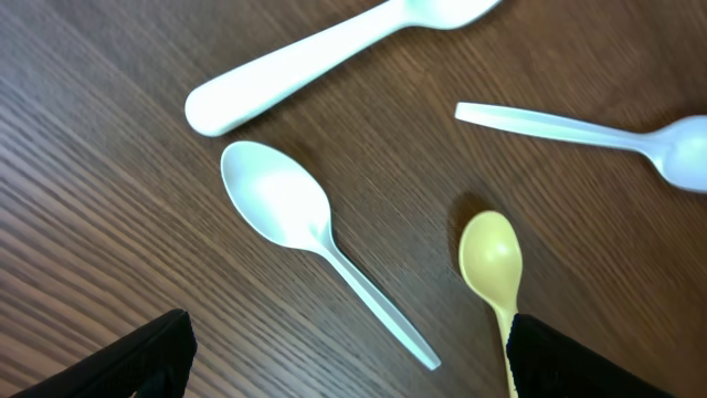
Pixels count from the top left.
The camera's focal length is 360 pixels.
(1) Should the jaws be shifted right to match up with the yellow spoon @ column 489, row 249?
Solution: Yes
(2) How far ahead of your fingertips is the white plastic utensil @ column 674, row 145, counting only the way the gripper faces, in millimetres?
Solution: Approx. 107 millimetres
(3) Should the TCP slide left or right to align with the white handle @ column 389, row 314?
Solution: Right
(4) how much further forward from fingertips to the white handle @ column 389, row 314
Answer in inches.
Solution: Approx. 3.2 inches
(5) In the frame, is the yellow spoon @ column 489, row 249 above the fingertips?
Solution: Yes
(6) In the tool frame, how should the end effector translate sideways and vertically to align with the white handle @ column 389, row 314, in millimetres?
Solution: 21 millimetres right / 69 millimetres down
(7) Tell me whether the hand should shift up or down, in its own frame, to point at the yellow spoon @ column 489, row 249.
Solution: Down
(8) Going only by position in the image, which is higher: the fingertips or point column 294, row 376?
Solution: The fingertips
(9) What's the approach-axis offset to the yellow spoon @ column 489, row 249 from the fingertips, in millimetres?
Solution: Approx. 84 millimetres
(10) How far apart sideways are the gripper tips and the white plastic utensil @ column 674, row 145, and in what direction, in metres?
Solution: 0.166 metres right
